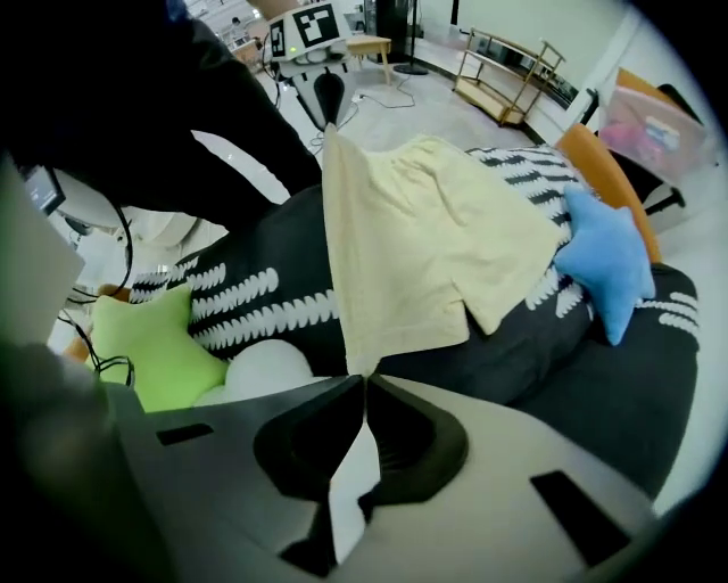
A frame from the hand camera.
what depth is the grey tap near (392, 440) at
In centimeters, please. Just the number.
no grey tap in view

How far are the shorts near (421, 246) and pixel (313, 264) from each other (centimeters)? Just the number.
17.8

